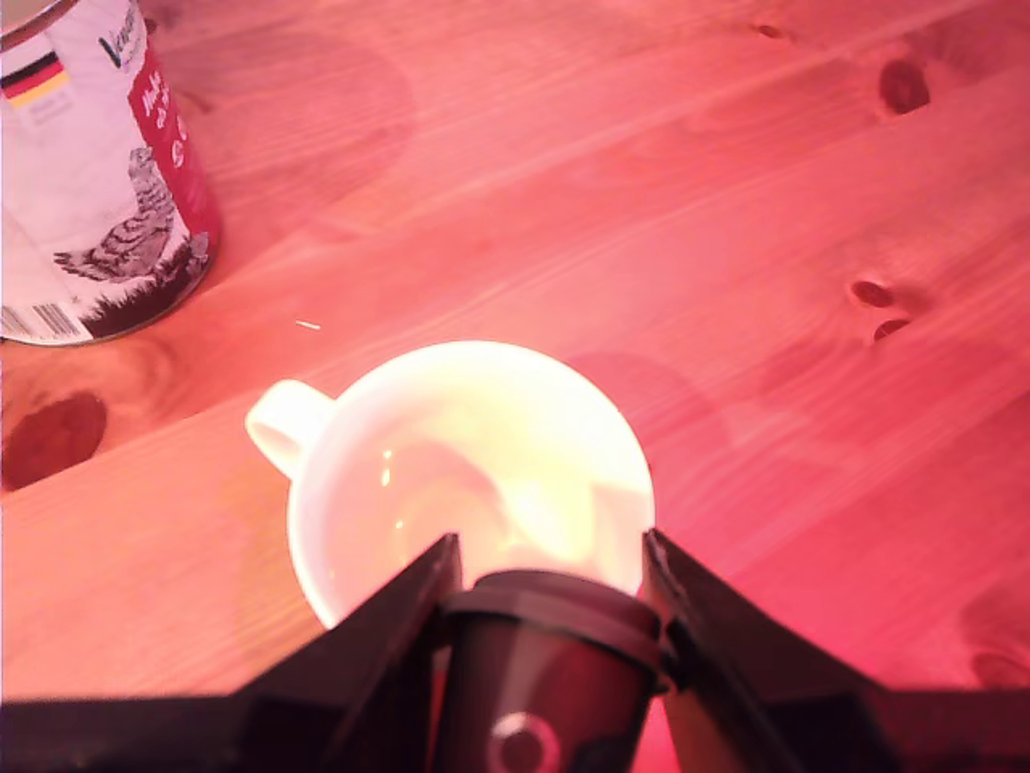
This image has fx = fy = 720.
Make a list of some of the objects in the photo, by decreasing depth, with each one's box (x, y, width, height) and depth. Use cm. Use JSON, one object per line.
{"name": "tin can", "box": [0, 0, 220, 346], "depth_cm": 22.3}
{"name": "white mug", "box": [246, 341, 409, 287], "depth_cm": 19.7}

